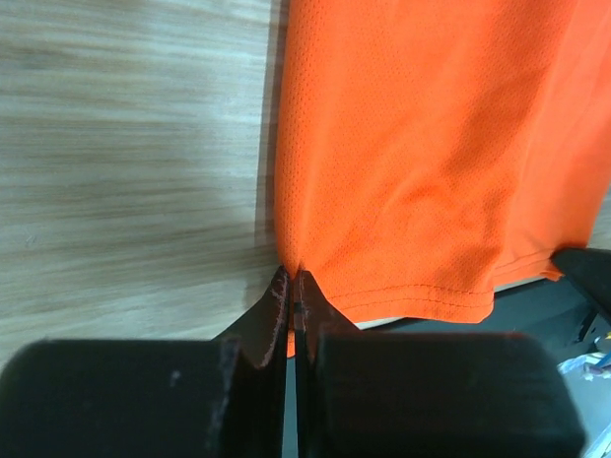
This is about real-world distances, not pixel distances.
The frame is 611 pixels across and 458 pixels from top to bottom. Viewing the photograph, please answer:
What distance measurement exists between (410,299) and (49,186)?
149 millimetres

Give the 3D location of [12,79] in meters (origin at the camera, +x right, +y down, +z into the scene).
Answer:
(-0.066, -0.034, 0.086)

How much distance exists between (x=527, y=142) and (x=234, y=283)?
0.137 metres

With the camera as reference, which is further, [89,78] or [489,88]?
[489,88]

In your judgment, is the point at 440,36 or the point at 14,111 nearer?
the point at 14,111

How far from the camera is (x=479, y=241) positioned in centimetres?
18.6

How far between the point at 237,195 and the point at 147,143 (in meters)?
0.032

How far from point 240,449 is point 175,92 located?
0.091 metres

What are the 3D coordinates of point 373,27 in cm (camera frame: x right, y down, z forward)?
(2.2, -6.4, 12.2)

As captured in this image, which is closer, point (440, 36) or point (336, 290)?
point (440, 36)

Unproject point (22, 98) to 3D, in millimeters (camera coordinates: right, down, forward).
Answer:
(-66, -30, 88)

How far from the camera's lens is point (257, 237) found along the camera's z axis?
0.138 meters

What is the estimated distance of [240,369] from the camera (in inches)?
1.57

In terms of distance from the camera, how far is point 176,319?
0.136 m

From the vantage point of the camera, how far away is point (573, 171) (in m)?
0.214

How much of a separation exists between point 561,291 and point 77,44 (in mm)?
327

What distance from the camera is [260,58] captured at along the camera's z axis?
0.111m

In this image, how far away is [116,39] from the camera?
0.303 ft

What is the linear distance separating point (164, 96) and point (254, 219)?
49mm

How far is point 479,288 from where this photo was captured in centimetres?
18.9

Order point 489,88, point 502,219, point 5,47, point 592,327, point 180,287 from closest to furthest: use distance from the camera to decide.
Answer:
point 5,47
point 180,287
point 489,88
point 502,219
point 592,327

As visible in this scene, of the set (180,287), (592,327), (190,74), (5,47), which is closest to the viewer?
(5,47)

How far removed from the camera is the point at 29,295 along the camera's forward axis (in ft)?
0.354
